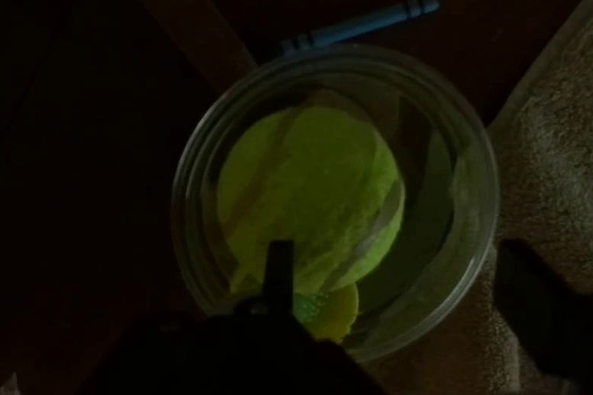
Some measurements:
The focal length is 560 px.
> Moving a pointer leftward across the image, is the yellow-green tennis ball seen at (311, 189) reached after the blue crayon? Format: JSON
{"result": "yes"}
> Would the yellow-green tennis ball need a longer hook than the blue crayon to pull it in to the camera? Format: JSON
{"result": "no"}
> A mislabeled point sits on the yellow-green tennis ball although it was supposed to mark the blue crayon. Is the mistake an offset to the left or right? Format: JSON
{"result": "left"}
> Does `assert z(the yellow-green tennis ball) >= z(the blue crayon)` pass, with z the distance along the camera's optical axis? Format: JSON
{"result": "no"}
> Taking image rows numbered from the bottom, is the row of the blue crayon minus the row of the yellow-green tennis ball positive or negative? Format: JSON
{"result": "positive"}
